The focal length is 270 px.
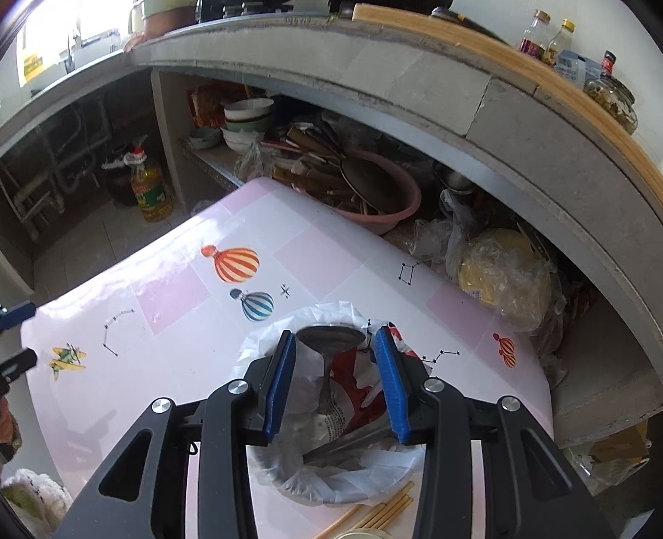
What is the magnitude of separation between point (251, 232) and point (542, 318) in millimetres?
482

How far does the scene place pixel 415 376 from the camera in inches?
3.35

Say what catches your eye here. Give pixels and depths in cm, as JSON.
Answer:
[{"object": "metal spoon", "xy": [330, 339], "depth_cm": 14.0}, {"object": "pink basin", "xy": [383, 220], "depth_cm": 46.7}]

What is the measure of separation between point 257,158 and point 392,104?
1.637 feet

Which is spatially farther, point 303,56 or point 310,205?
point 310,205

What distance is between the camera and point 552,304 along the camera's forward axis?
0.360 metres

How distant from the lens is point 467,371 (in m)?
0.295

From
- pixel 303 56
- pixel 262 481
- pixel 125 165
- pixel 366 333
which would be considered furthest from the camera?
pixel 125 165

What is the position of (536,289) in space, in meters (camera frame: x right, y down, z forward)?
(0.321, 0.030, 0.322)

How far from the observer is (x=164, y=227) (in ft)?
3.281

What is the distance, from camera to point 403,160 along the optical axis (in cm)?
63.4

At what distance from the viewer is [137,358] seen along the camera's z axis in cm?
24.6

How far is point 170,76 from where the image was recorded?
0.586m

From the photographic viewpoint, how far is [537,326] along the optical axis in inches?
12.66

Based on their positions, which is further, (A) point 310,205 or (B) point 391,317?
(A) point 310,205

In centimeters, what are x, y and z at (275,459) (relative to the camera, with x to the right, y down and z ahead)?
(-2.6, 8.7, 9.7)

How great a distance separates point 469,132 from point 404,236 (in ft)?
1.050

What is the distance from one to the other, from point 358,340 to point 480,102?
0.592ft
